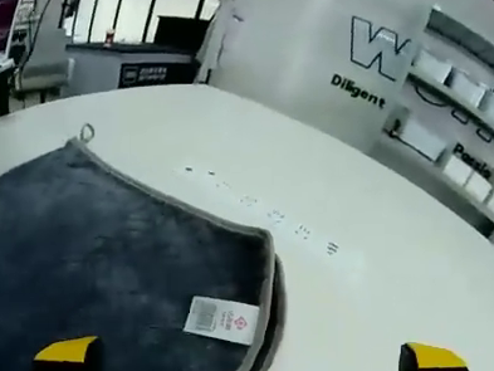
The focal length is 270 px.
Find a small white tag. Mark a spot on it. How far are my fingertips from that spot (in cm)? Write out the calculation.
Where the fingertips would meet: at (266, 332), depth: about 12.8 cm
Small white tag: at (225, 320), depth: about 18.6 cm
Ahead = object depth - fingertip depth = 18.6 - 12.8 = 5.8 cm
Right of the fingertips: about -2.5 cm
Down from the fingertips: about 1.5 cm
Total distance = sqrt(ahead^2 + right^2 + down^2) = sqrt(5.8^2 + (-2.5)^2 + 1.5^2) = 6.5 cm
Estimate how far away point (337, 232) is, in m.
0.356
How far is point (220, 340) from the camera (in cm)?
17.9
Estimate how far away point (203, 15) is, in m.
2.805
